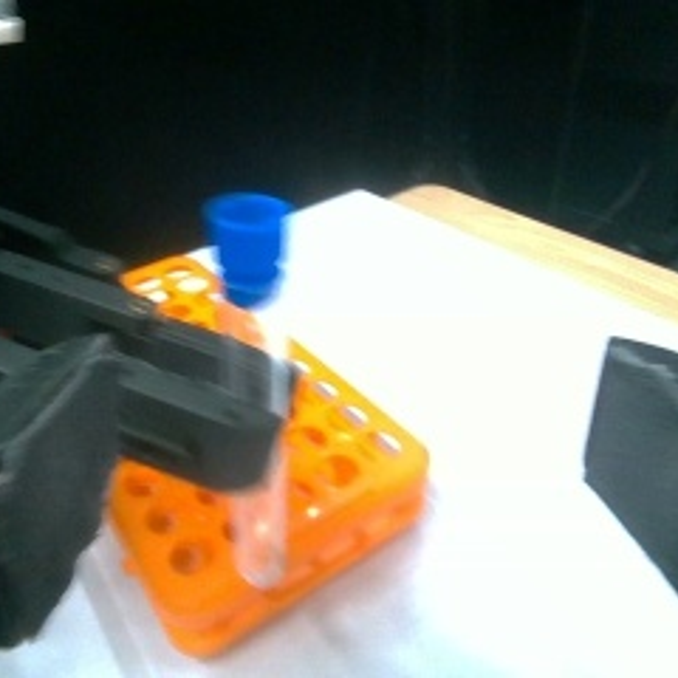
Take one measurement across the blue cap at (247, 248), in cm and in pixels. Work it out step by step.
True span ~ 2.2 cm
Edges: (247, 193), (247, 306)
Span in the image = 306 - 193 = 113 px
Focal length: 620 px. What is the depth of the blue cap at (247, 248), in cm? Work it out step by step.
Depth = focal length * true span / span in the image = 620 * 2.2 / 113 = 12.1 cm
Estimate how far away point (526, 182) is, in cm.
150.8
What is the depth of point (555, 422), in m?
0.331
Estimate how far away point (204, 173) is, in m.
1.157
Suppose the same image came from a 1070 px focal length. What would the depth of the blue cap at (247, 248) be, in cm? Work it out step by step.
Depth = focal length * true span / span in the image = 1070 * 2.2 / 113 = 20.8 cm
